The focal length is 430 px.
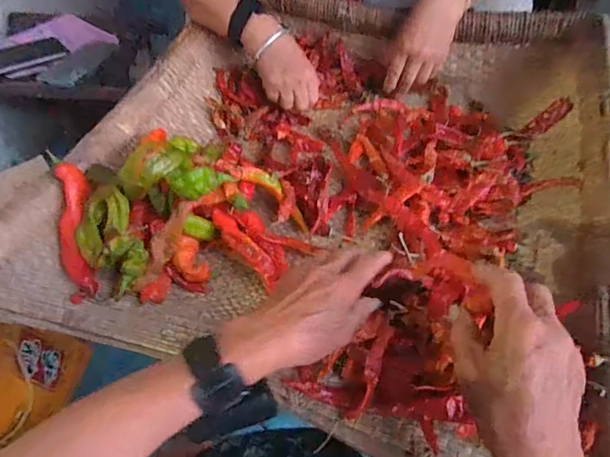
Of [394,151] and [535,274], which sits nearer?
[535,274]

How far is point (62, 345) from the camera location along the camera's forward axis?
2.419ft

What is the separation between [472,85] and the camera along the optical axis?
70.5 cm

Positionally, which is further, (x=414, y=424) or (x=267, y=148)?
(x=267, y=148)

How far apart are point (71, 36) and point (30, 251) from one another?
2.054ft

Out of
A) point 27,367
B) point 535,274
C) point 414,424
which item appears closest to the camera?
point 414,424

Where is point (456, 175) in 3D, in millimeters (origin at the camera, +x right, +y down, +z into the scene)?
(196, -68, 557)

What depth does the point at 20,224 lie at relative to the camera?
1.547 feet

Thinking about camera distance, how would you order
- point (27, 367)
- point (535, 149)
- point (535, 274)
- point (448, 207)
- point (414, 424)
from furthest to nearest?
point (27, 367)
point (535, 149)
point (448, 207)
point (535, 274)
point (414, 424)

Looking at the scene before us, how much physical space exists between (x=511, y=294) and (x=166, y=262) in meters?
0.34

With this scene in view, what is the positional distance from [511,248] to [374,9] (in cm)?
42.8

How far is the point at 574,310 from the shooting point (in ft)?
1.34

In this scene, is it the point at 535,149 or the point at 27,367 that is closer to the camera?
the point at 535,149

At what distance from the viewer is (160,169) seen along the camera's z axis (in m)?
0.44

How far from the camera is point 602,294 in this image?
398mm

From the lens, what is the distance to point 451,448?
36.7cm

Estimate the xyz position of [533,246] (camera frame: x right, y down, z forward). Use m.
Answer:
(0.257, 0.020, 0.486)

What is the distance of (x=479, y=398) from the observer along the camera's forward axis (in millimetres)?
276

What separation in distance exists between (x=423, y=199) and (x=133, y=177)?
322mm

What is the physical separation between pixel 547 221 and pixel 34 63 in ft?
3.07

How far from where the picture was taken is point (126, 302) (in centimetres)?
46.9

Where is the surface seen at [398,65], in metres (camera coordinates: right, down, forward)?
(0.135, -0.235, 0.622)

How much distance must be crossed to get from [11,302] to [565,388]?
486 millimetres
